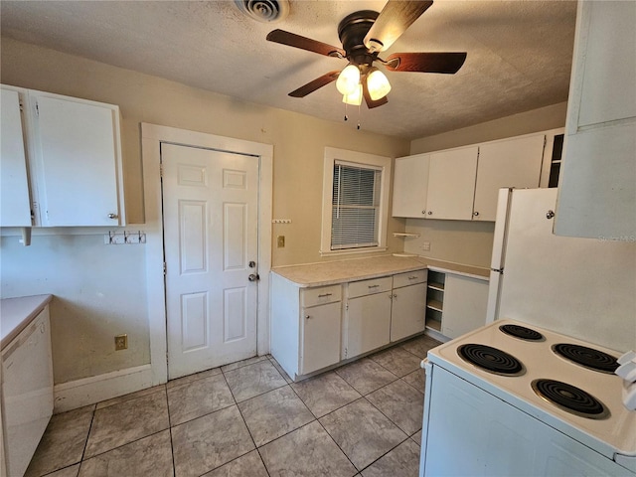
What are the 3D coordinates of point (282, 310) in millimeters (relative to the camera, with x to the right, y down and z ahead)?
(-331, 676, 2398)

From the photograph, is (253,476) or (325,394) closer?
(253,476)

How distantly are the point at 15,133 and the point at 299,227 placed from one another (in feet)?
6.62

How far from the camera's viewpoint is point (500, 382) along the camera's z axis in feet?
3.22

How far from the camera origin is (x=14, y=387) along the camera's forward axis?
127 centimetres

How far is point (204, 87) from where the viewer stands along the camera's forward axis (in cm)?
210

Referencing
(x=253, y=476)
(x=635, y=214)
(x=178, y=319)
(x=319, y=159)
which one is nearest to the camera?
(x=635, y=214)

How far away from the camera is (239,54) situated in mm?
1607

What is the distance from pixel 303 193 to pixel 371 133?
1212 mm

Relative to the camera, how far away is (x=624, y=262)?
1.19 m

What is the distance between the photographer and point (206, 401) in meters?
1.98

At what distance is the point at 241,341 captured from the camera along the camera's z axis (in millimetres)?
2514

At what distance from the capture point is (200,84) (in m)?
2.05

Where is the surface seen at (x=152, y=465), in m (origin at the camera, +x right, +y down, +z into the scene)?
(-0.96, 1.31, 1.48)

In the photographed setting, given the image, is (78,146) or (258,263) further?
(258,263)

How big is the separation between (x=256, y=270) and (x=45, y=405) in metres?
1.61

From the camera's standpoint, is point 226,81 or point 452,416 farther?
point 226,81

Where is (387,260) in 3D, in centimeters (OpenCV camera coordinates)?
(85, 27, 314)

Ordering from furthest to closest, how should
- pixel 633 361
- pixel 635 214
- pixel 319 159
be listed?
pixel 319 159 → pixel 633 361 → pixel 635 214

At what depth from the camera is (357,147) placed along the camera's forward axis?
9.93 feet

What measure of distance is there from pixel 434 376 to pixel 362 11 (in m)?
1.73

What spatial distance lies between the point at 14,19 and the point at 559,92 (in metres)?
3.62

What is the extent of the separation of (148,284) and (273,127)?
1766 millimetres
